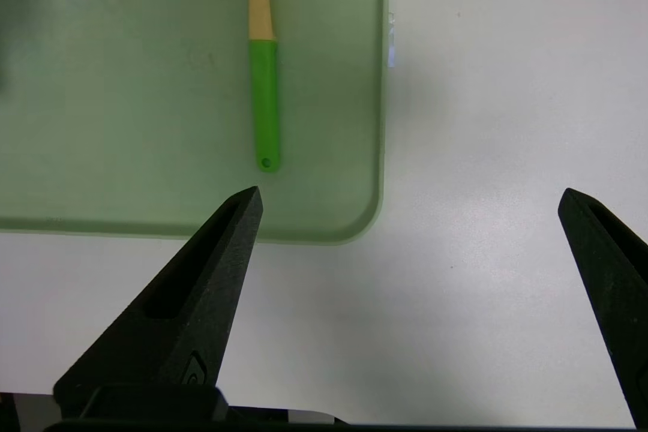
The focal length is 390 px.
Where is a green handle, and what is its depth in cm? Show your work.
Location: (261, 47)
Opposite edges: (262, 40), (267, 171)
Size in pixels = √((267 − 262)² + (171 − 40)²) = 131 px
True size ≈ 7.6 cm
Distance from the camera = focal length × true size ÷ size in pixels = 390 × 7.6 ÷ 131 = 22.6 cm
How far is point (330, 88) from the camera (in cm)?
23.9
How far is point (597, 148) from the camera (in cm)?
24.1
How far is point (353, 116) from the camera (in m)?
0.242
